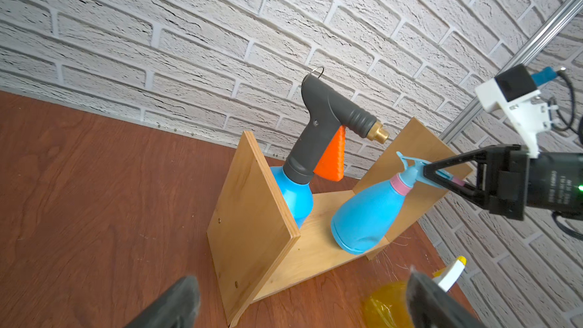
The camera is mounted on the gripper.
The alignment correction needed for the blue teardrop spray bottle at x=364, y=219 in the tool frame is 3.8 in right and 6.5 in down.
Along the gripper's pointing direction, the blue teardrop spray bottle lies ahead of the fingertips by 8.7 in.
